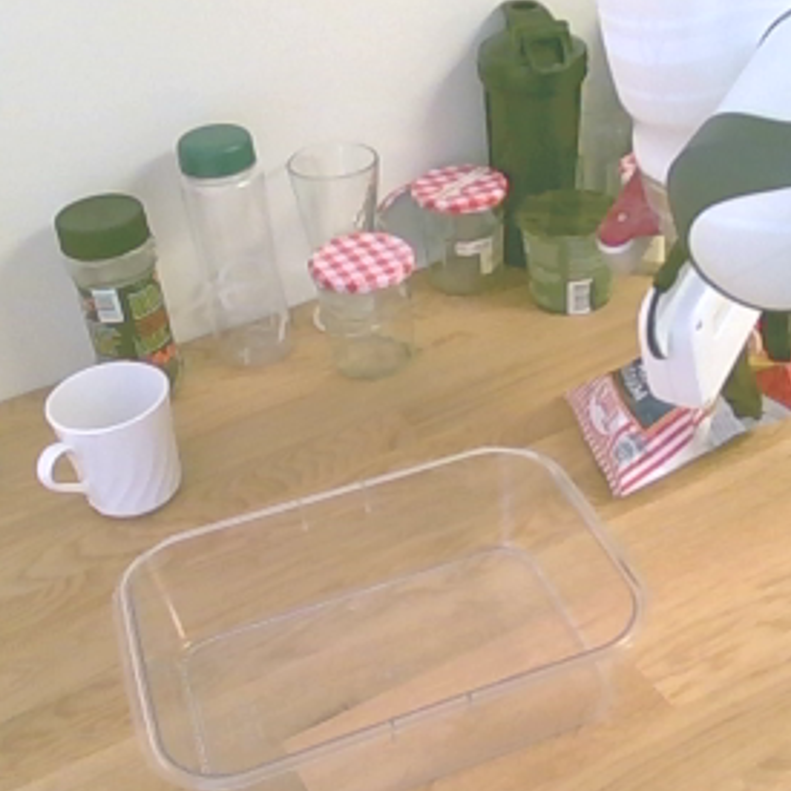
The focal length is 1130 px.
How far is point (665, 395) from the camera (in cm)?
64.7
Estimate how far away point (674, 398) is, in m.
0.645
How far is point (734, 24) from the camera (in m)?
0.511
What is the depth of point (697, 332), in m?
0.611
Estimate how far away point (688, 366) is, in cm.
61.8
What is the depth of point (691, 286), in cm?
61.2
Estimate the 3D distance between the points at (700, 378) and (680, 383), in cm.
1.1
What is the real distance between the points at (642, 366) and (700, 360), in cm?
3.3
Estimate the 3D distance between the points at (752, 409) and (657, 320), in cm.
15.9
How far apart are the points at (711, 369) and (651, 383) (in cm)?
3.5
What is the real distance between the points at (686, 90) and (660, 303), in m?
0.114
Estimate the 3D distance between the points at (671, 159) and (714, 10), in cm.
8.9
